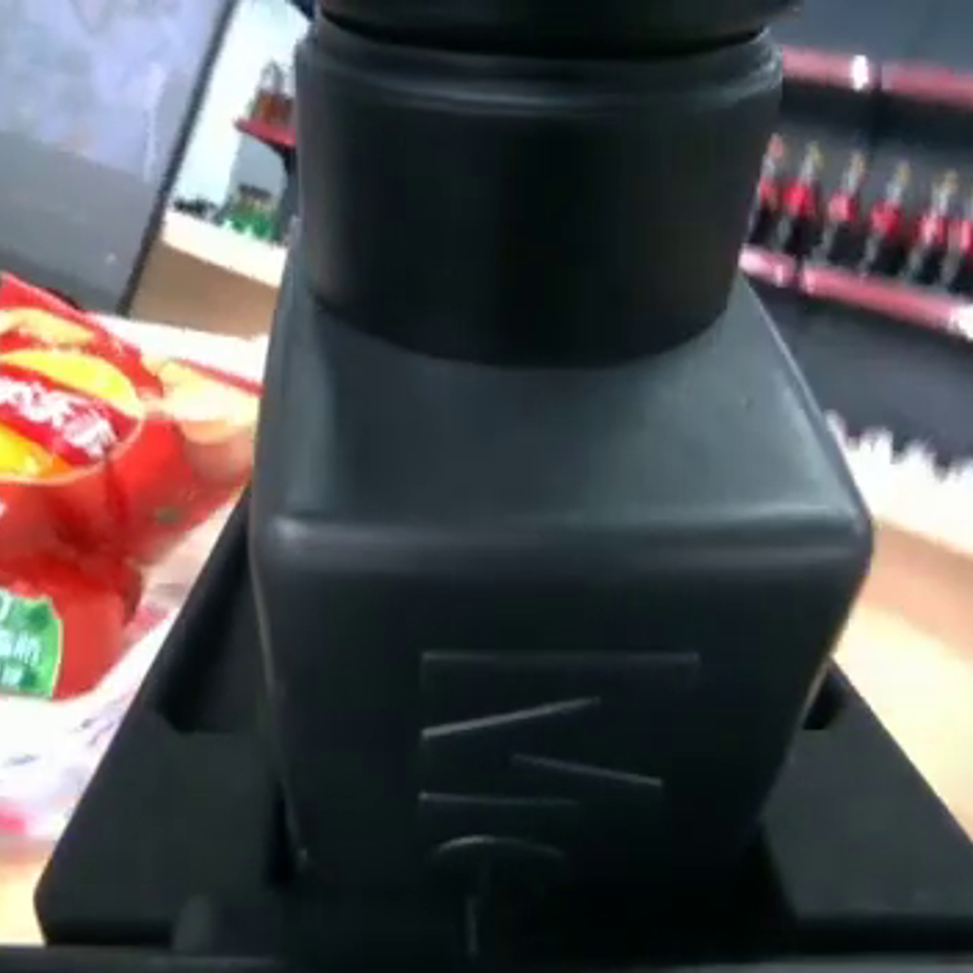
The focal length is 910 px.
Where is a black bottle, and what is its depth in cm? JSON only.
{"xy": [562, 543], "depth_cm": 5.4}
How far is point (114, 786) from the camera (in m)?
0.076
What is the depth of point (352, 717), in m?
0.061
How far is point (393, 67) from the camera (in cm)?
5.5
